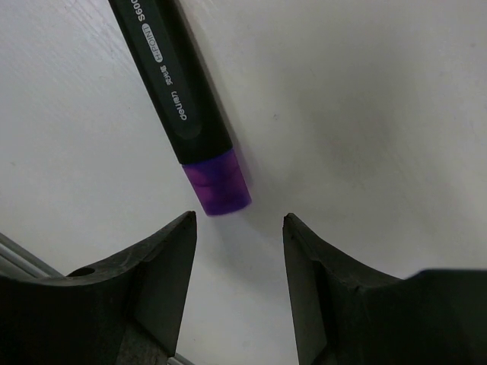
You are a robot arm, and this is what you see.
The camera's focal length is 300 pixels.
Input: Check whether the end effector's approach axis comes within 4 centimetres of the purple-black marker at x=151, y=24.
Output: no
Input: Advance the TCP 8 centimetres along its approach direction: would it remain short of the purple-black marker?
Output: no
